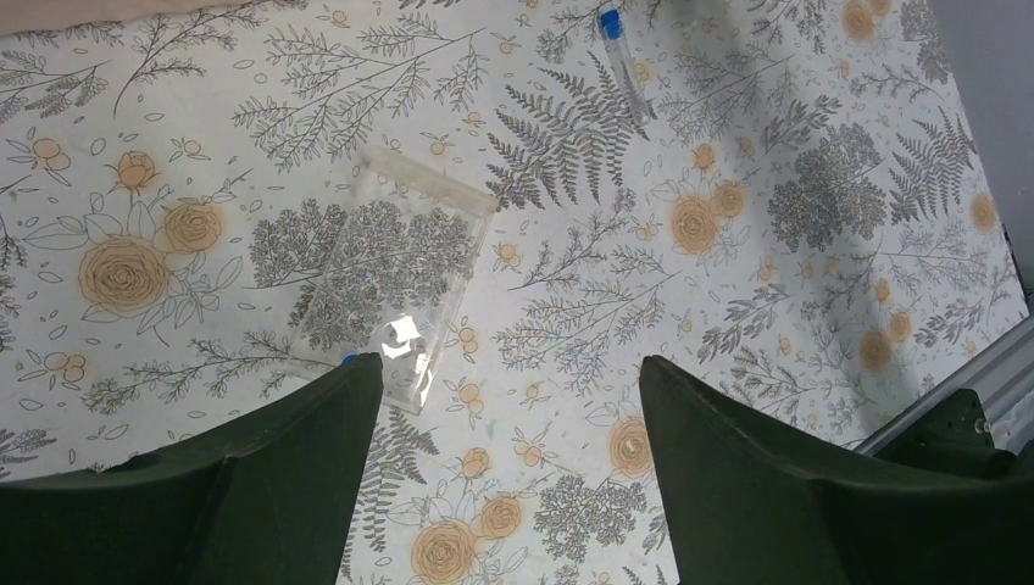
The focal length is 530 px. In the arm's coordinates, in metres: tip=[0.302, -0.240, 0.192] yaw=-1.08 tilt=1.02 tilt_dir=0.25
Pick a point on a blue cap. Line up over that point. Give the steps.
Blue cap: at (612, 29)
Spot straight below the gripper: (407, 357)
Offset right in the image ≈ 0.140 m
Offset up in the image ≈ 0.238 m
Image right, in the arm's axes = (cos(yaw), sin(yaw)) = (cos(-1.08), sin(-1.08)) = (0.471, -0.882)
Image up, in the arm's axes = (-sin(yaw), cos(yaw)) = (0.882, 0.471)
Move = offset right · image right + offset up · image up = 0.140 · (0.471, -0.882) + 0.238 · (0.882, 0.471) = (0.276, -0.011) m
Target = tip + move = (0.302, -0.240) + (0.276, -0.011) = (0.578, -0.251) m
Length of the move = √(0.276² + (-0.011)²) = 0.276 m
Lined up already (within 0.02 m)? 0.276 ≥ 0.02, so no
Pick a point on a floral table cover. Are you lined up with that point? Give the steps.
Floral table cover: at (755, 238)
Spot straight below the gripper: (407, 357)
Offset right in the image ≈ 0.275 m
Offset up in the image ≈ 0.095 m
Image right, in the arm's axes = (cos(yaw), sin(yaw)) = (cos(-1.08), sin(-1.08)) = (0.471, -0.882)
Image up, in the arm's axes = (-sin(yaw), cos(yaw)) = (0.882, 0.471)
Move = offset right · image right + offset up · image up = 0.275 · (0.471, -0.882) + 0.095 · (0.882, 0.471) = (0.213, -0.198) m
Target = tip + move = (0.302, -0.240) + (0.213, -0.198) = (0.515, -0.438) m
Length of the move = √(0.213² + (-0.198)²) = 0.291 m
Lined up (within 0.02 m)? 0.291 ≥ 0.02, so no
